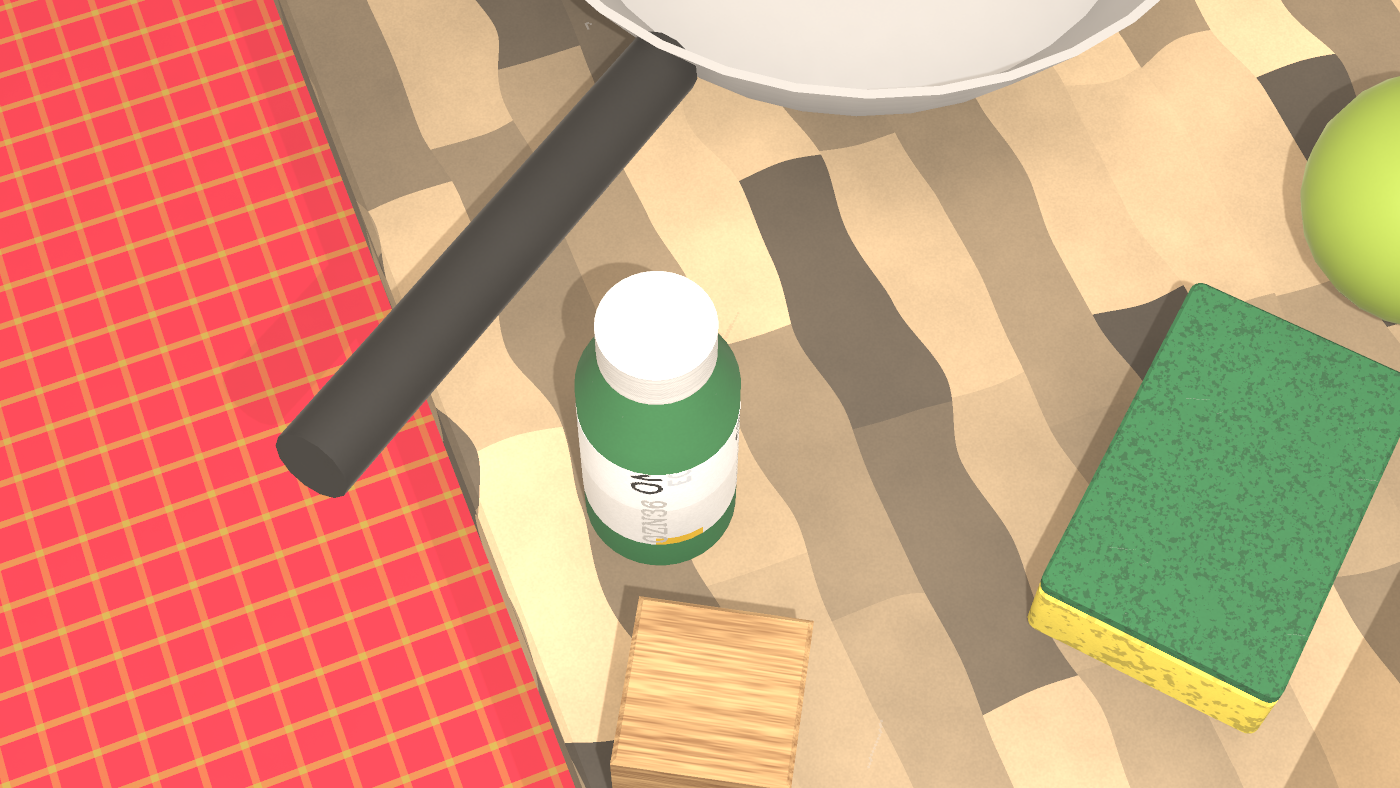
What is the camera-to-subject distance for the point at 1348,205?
625 millimetres

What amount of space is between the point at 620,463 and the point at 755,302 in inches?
4.26

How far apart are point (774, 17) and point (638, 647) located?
9.02 inches

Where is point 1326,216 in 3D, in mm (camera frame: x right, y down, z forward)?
(174, -49, 634)

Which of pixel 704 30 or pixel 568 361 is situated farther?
pixel 704 30

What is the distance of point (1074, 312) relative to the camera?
0.667 m

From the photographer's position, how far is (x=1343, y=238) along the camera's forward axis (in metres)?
0.630

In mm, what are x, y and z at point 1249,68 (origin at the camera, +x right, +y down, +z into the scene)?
(170, -100, 706)

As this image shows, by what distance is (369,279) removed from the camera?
60.64 inches

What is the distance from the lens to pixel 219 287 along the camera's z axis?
153.7 centimetres

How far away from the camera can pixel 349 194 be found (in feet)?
2.325

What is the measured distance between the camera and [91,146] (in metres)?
1.587

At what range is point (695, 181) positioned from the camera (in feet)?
2.253

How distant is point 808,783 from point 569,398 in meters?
0.131

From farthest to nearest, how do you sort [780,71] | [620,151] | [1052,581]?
[780,71], [620,151], [1052,581]

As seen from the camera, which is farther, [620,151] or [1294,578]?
[620,151]

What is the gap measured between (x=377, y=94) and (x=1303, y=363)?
287 millimetres
